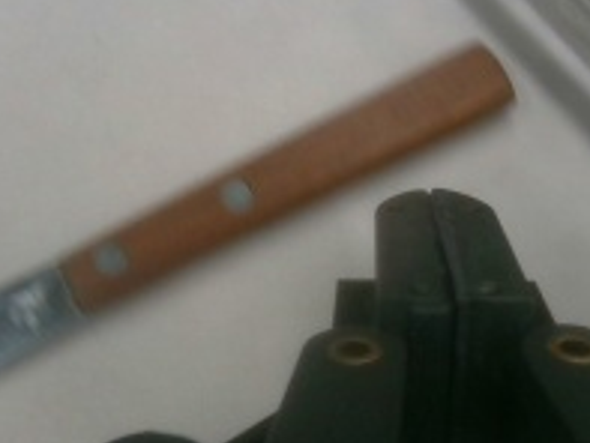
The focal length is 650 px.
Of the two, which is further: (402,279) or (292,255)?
(292,255)

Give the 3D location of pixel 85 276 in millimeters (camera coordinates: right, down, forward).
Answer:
(-40, 11, 131)

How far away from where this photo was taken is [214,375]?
134 mm

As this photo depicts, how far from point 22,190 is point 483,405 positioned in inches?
4.41

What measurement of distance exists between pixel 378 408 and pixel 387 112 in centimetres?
8.3

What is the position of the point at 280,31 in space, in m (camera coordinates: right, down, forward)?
(-0.003, -0.044, 0.151)

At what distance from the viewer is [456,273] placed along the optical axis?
79 mm

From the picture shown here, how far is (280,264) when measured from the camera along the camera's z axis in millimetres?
137

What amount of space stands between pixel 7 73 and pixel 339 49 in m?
0.076

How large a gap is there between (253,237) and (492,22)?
7.4 cm

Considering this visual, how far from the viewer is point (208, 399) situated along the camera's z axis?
13.3cm

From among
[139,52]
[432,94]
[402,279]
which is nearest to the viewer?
[402,279]

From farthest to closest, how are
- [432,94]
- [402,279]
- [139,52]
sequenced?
1. [139,52]
2. [432,94]
3. [402,279]

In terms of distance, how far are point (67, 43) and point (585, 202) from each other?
0.400ft

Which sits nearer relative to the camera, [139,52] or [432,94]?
[432,94]

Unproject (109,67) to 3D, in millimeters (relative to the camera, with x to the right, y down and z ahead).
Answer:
(-42, -35, 153)

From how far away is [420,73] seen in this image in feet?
0.440

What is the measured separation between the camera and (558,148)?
0.137m

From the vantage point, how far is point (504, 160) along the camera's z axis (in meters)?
0.137

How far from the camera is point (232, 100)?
148 mm

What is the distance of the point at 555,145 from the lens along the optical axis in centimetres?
13.7

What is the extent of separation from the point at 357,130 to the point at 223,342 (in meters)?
0.051

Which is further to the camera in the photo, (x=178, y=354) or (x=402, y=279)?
(x=178, y=354)
